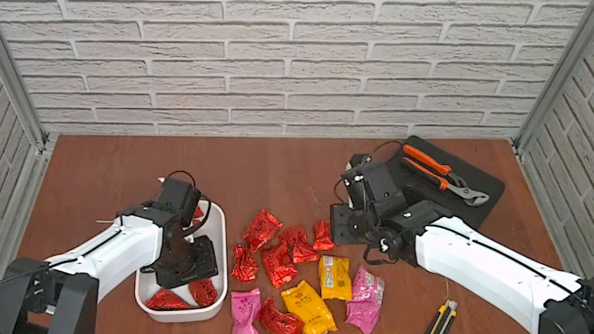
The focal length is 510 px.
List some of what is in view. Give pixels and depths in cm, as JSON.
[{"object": "red tea bag under fingers", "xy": [295, 238], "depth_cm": 102.1}, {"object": "red tea bag box", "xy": [278, 260], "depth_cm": 98.7}, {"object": "red tea bag in box", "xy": [262, 228], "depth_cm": 103.6}, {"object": "small red tea bag", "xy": [288, 329], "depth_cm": 89.2}, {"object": "red tea bag held", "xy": [243, 269], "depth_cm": 98.1}, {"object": "black plastic tool case", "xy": [478, 180], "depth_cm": 108.0}]
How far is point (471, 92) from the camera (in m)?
1.172
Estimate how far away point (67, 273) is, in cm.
51.8
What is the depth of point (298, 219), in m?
1.082
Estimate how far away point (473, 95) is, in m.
1.175
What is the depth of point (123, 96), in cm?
117.6
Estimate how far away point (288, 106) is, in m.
1.202
